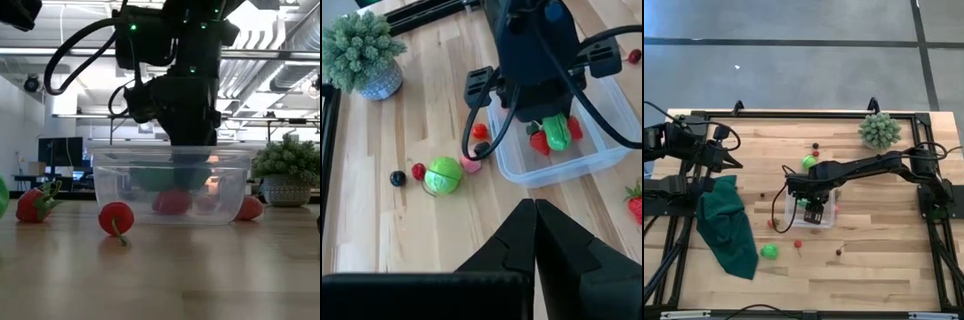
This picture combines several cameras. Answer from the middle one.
how much behind the round green fruit seen at (442, 175) is the point at (454, 58)
In inches, please. Reply in plain English.
Answer:
Depth difference is 7.4 inches.
Would you say the point at (529, 258) lies more than 4 inches from where the camera is?
Answer:
nope
Tell me how far it is between the round green fruit seen at (442, 175) and the point at (442, 131). In inches, please. Reply in plain English.
Answer:
The distance is about 4.6 inches.
Of the point at (442, 131) and the point at (605, 101), which has the smaller depth? Reply in plain English.
Answer:
That would be the point at (605, 101).
How far away does the point at (533, 187) sit from the point where this was shot, in inches? Reply in plain English.
Answer:
Close to 15.3 inches.
Who's closer to the camera, the point at (444, 21) or the point at (543, 265)? Reply in plain English.
Answer:
The point at (543, 265) is the nearer one.
How far apart are the point at (529, 258) and the point at (454, 58) in real space, point to point, in inches? Reply in plain English.
Answer:
roughly 23.0 inches
